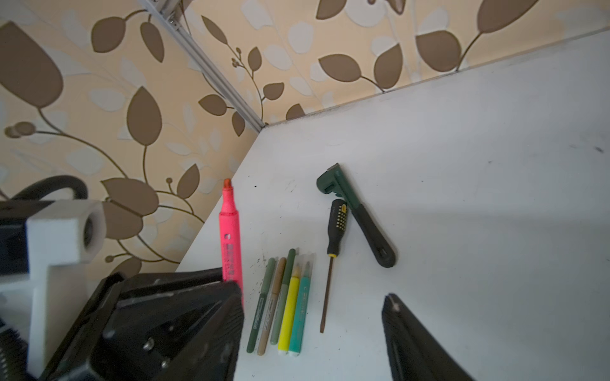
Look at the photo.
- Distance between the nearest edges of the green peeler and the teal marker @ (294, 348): 3.8 inches
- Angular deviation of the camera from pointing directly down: 51°
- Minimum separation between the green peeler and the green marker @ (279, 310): 4.3 inches
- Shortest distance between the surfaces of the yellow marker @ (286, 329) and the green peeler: 4.5 inches
